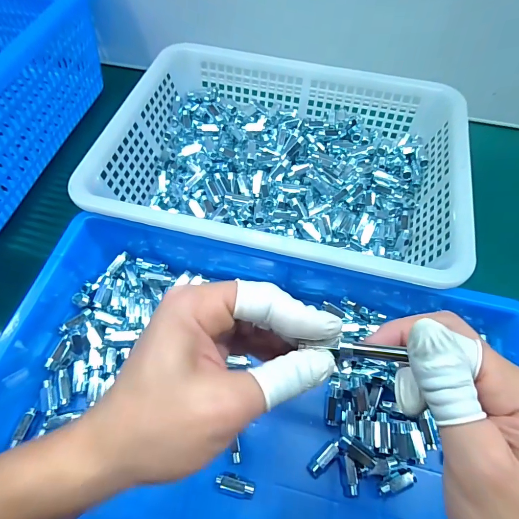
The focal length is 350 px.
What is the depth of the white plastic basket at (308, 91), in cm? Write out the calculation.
Opposite edges: (73, 170), (476, 256)
Actual size ~ 40.2 cm
Apparent size = sqrt((476 - 73)**2 + (256 - 170)**2) = 412 px
Distance from the camera = focal length * actual size / apparent size = 350 * 40.2 / 412 = 34.2 cm
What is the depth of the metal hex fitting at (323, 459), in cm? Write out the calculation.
Opposite edges: (338, 442), (309, 473)
Actual size ~ 3.1 cm
Apparent size = sqrt((338 - 309)**2 + (473 - 442)**2) = 42 px
Distance from the camera = focal length * actual size / apparent size = 350 * 3.1 / 42 = 25.8 cm
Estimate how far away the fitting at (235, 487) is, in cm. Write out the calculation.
Opposite edges: (215, 478), (254, 493)
Actual size ~ 2.9 cm
Apparent size = sqrt((254 - 215)**2 + (493 - 478)**2) = 42 px
Distance from the camera = focal length * actual size / apparent size = 350 * 2.9 / 42 = 24.2 cm
